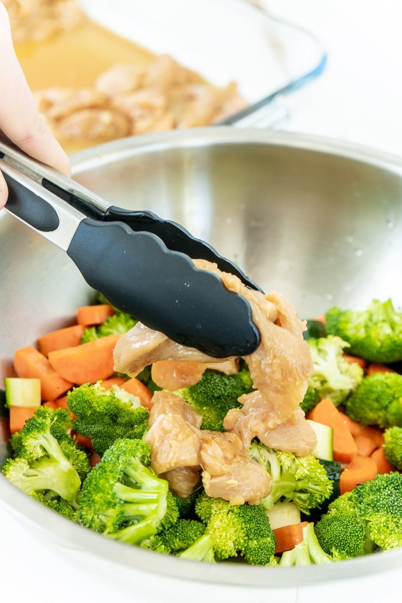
* **required jaw opening for the broccoli floret located at column 127, row 495:** 5 centimetres.
* **the orange carrot located at column 85, row 361 physical width:** 2 centimetres.
* **longest extent of the black silicone tong tip located at column 163, row 293:** 9 centimetres.
* **length (the chicken chunk located at column 231, row 470):** 4 centimetres.
